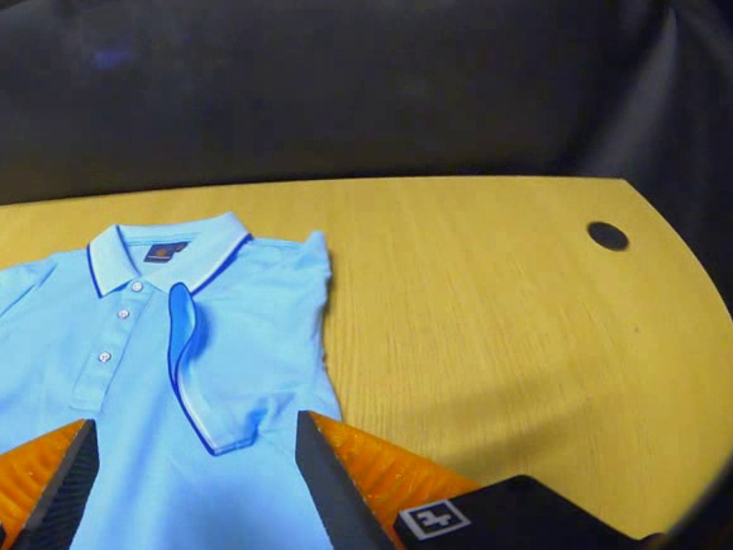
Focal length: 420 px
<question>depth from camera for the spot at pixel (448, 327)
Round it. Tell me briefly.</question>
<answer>It's 12 inches away.</answer>
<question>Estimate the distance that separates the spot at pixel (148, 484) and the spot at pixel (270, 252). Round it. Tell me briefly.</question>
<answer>Straight line: 9 inches.</answer>
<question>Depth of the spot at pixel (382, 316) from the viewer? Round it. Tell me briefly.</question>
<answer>Somewhere near 12 inches.</answer>
